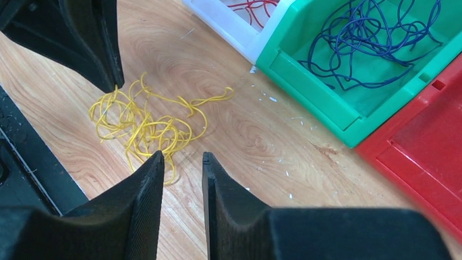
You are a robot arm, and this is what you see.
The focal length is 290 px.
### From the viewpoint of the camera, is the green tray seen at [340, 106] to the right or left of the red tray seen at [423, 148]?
Left.

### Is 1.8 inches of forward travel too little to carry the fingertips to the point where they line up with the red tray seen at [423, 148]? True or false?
True.

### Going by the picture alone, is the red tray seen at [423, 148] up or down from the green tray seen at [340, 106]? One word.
Down.

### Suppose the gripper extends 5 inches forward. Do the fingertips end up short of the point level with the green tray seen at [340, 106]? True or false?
False.

